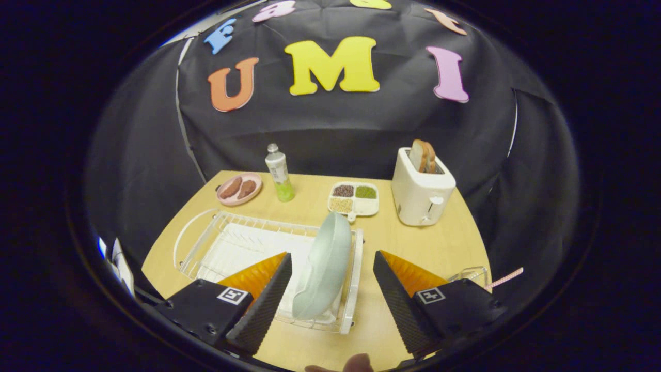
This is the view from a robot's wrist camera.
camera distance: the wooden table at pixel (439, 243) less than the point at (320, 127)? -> Yes
